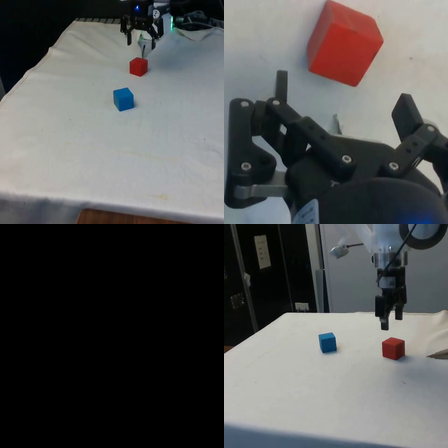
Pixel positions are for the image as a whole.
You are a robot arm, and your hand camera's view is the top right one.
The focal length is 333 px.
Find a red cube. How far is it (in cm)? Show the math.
Pixel: (345, 43)
Edges: (330, 79), (358, 12)
Apparent span = sqrt((358 - 330)^2 + (79 - 12)^2) = 73 px
Physical span ≈ 6.6 cm
Depth = focal length * physical span / apparent span = 333 * 6.6 / 73 = 30.1 cm
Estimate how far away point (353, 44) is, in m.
0.277
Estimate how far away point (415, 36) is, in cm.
32.8
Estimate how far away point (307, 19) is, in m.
0.316
